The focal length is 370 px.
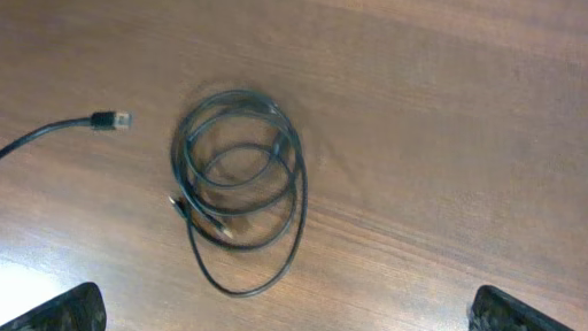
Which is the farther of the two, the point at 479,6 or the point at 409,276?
the point at 479,6

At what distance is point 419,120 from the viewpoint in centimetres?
44.5

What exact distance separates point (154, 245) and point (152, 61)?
0.229m

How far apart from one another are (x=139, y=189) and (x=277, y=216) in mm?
172

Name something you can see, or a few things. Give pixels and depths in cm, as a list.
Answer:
- plug (111, 121): 45.9 cm

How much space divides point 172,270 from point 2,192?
0.792 feet

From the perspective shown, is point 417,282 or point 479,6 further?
point 479,6

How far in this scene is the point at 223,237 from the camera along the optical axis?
43.9 centimetres

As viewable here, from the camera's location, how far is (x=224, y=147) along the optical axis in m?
0.452

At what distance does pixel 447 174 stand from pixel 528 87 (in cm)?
14.1

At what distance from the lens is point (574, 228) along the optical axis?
0.423 metres

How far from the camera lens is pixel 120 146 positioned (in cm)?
45.7

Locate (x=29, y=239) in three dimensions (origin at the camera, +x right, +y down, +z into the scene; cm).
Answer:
(-32.8, 9.2, 44.8)

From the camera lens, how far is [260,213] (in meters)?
0.440

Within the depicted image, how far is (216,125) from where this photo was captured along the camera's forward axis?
45.5cm

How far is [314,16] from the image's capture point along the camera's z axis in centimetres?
46.6

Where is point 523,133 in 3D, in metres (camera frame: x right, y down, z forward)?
(0.267, -0.037, 0.438)
